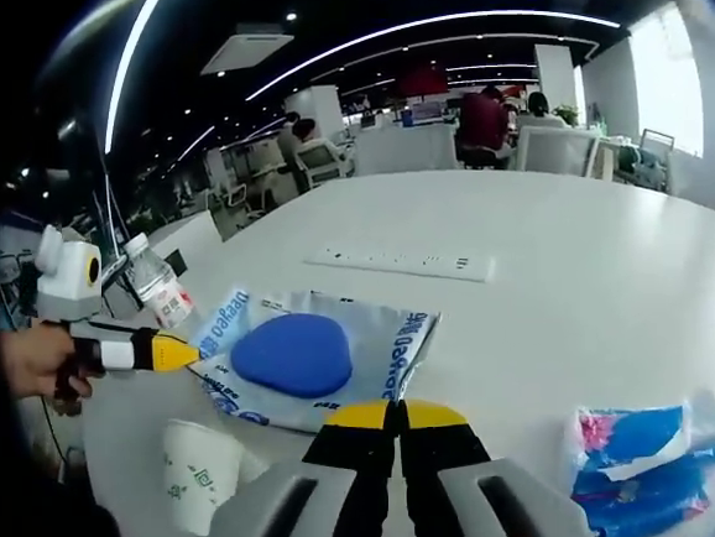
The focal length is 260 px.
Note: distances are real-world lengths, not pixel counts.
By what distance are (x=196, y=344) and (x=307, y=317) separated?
123 millimetres

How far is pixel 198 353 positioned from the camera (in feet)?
0.70

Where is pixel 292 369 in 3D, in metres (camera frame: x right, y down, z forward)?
(-0.050, 0.075, 0.183)

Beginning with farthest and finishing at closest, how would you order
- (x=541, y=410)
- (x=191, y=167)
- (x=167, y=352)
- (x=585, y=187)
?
(x=191, y=167) > (x=585, y=187) > (x=167, y=352) > (x=541, y=410)

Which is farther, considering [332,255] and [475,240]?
[332,255]

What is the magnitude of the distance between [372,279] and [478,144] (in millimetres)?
2022

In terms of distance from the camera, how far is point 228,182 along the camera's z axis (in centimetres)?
483.9

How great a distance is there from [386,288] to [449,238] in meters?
0.16

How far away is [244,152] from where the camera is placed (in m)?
4.68

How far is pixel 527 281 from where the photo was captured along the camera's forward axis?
0.908 ft

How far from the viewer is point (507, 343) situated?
8.37 inches

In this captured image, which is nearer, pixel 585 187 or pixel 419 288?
pixel 419 288

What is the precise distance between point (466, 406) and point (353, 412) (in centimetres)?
12.9

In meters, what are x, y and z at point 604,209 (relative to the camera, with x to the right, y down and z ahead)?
(0.560, -0.150, 0.391)

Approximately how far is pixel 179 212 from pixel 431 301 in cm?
553.2

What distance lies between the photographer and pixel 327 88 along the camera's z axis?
14.025 ft

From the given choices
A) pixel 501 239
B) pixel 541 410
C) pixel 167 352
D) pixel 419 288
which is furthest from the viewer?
pixel 501 239

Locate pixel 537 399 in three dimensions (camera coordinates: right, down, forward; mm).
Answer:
(142, 105, 154)

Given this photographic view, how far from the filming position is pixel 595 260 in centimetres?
26.7

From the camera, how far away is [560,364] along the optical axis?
0.17m

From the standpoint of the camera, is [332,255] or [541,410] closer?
[541,410]

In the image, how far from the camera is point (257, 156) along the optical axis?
4664mm

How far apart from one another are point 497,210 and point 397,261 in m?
0.27
